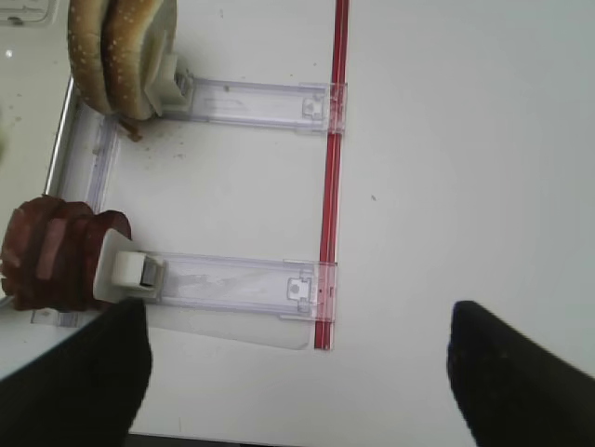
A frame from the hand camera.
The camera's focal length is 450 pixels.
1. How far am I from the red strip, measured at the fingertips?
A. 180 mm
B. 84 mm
A
